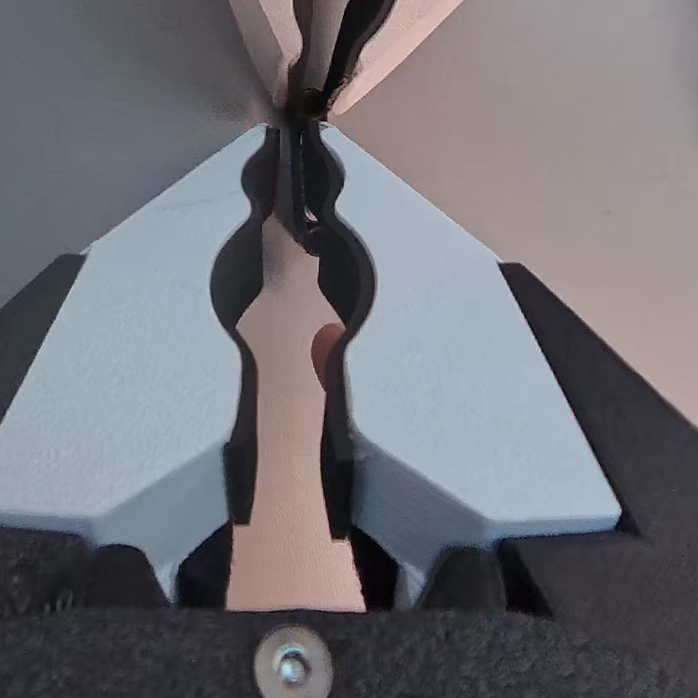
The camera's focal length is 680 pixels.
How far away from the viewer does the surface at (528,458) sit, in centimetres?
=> ~7.5 cm.
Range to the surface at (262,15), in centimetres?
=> ~11.5 cm.
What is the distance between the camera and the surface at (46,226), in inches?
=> ~5.6 in.
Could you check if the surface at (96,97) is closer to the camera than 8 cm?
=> No.
